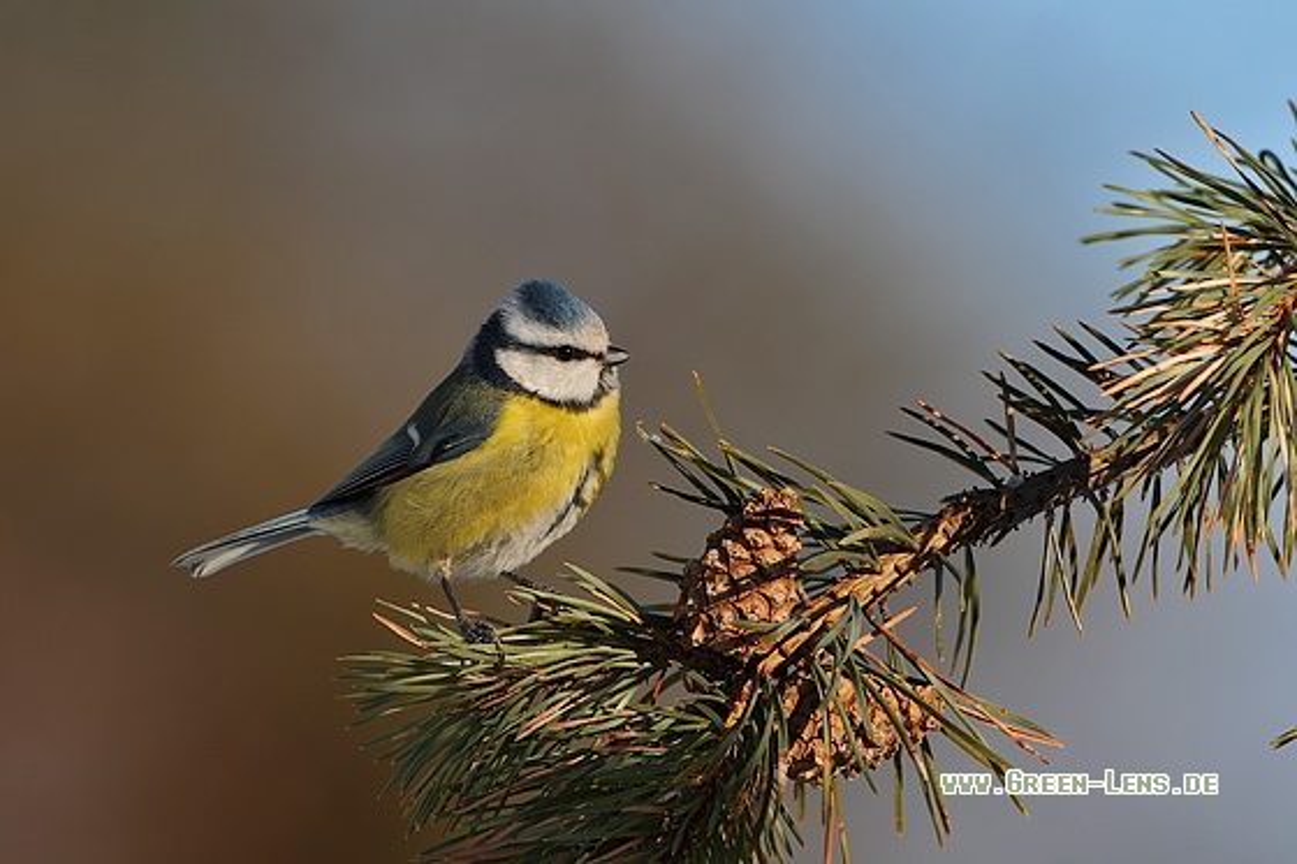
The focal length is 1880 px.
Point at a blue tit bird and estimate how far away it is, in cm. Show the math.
Pixel: (475, 457)
Endpoints: (193, 573), (624, 350)
Size in pixels = √((624 - 193)² + (573 - 350)²) = 485 px
Physical size ≈ 10.3 cm
Depth = focal length × physical size / size in pixels = 1880 × 10.3 / 485 = 39.9 cm
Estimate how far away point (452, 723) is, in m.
0.280
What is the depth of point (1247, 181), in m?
0.278
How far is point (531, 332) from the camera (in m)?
0.404
